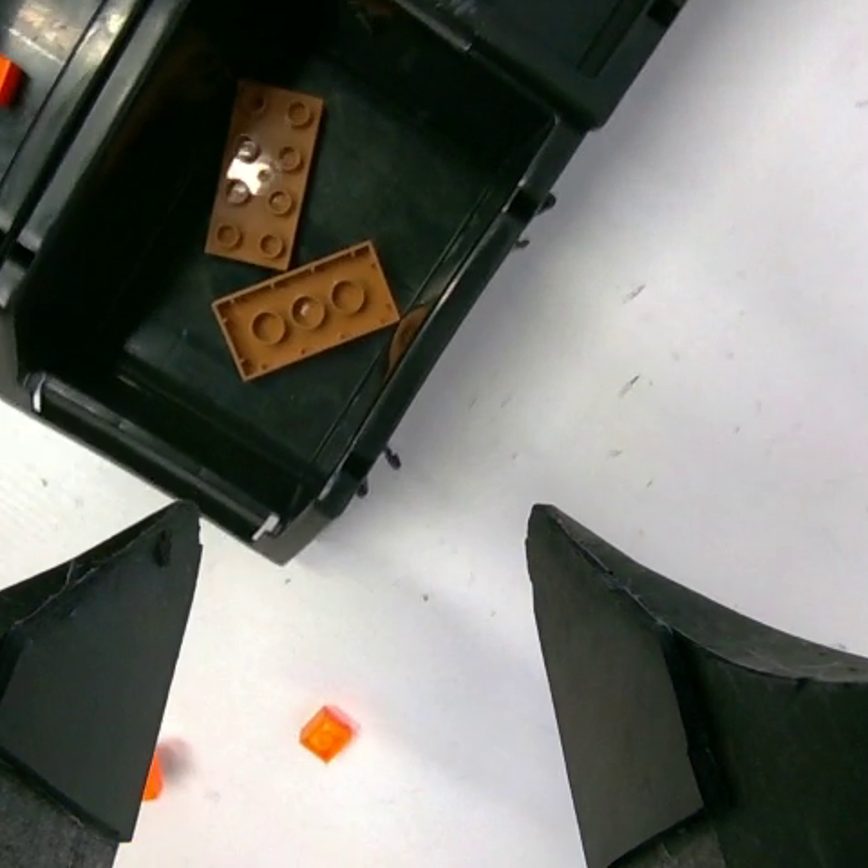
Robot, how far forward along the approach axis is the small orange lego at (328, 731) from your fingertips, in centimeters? 1.3 centimeters forward.
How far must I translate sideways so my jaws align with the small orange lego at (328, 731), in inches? 0.7 inches to the left, roughly.
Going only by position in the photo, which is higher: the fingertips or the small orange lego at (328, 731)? The fingertips are higher in the photo.
